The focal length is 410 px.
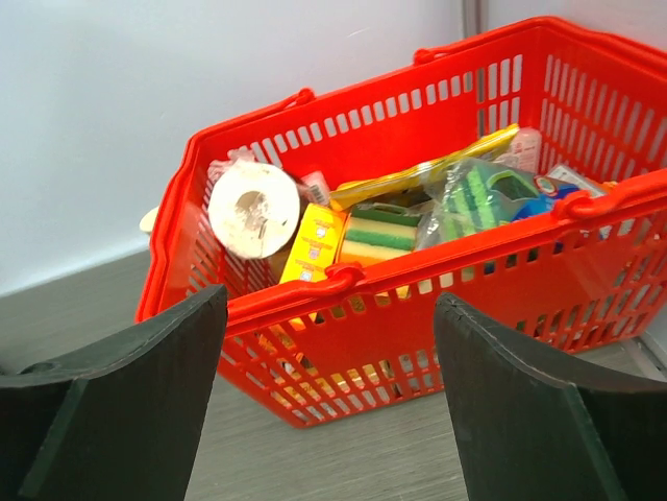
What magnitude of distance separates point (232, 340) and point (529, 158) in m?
0.429

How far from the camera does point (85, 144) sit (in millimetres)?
683

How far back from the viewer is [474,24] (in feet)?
2.023

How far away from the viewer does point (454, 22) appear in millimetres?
642

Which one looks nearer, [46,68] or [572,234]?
[572,234]

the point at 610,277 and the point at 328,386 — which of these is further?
the point at 328,386

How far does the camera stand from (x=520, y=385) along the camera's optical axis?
80 mm

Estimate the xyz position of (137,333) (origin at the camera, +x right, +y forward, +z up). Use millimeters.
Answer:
(-48, 98, -20)

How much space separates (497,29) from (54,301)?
2.763 ft

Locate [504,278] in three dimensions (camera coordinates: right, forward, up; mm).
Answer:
(120, 287, -20)

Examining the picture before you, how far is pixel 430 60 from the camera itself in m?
0.466

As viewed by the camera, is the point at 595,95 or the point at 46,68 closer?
the point at 595,95

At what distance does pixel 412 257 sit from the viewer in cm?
25.5

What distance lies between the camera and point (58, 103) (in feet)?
2.092

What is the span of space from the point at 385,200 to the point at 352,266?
0.147 metres

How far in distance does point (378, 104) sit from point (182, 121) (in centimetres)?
36.6

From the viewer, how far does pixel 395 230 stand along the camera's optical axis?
1.271 ft

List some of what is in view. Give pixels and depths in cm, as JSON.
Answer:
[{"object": "red basket", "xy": [344, 282], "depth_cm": 24.4}]
